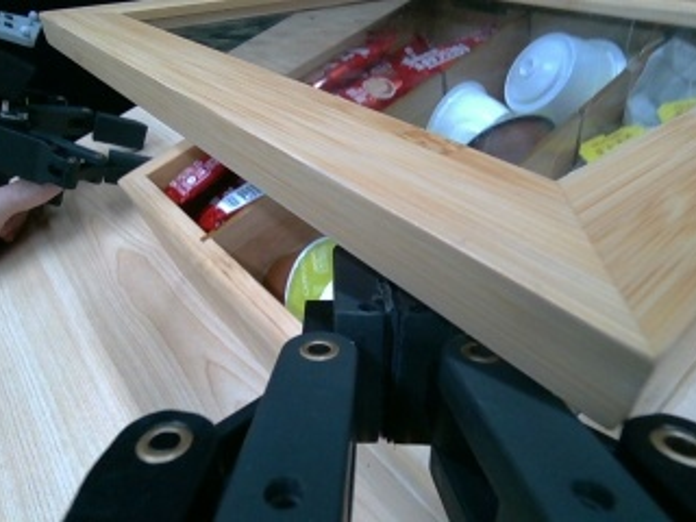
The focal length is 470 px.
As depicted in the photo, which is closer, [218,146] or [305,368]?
[305,368]

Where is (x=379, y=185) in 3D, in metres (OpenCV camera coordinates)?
(0.006, -0.014, 0.086)

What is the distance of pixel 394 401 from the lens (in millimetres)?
84

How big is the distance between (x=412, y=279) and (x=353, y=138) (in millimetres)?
39

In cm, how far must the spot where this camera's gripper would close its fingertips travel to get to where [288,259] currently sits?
10.1

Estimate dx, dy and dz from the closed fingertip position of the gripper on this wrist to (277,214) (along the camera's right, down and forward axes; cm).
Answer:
(-3.6, -2.7, 9.0)

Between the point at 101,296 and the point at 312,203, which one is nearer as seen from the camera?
the point at 312,203

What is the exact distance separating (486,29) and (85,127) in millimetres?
309

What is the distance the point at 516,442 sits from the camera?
0.055 m

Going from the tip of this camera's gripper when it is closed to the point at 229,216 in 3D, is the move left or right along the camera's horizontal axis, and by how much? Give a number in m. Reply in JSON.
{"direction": "left", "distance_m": 0.054}

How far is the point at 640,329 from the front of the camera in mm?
58

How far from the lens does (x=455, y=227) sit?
75mm

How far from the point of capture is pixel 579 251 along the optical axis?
0.228 ft

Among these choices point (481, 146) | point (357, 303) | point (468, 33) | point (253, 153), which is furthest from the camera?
point (468, 33)

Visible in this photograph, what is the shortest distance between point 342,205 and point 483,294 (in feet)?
0.104

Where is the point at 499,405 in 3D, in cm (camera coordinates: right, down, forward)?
(2.0, 1.9, 6.2)

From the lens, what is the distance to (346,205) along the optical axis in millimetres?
87

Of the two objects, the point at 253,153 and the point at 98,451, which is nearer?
the point at 253,153

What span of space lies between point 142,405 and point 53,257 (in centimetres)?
16.3

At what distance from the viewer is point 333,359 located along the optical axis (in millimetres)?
70

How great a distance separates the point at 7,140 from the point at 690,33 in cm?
36.7

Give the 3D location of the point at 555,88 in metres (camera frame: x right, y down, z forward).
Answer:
(0.092, -0.077, 0.211)

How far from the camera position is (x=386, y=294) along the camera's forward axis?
8.7cm

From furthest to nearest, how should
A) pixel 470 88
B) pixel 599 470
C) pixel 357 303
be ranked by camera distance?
pixel 470 88 > pixel 357 303 > pixel 599 470

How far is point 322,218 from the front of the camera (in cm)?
9.5

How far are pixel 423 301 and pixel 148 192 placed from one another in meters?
0.176

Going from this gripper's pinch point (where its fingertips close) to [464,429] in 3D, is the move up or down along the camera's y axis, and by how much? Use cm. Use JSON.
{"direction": "down", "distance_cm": 1.7}
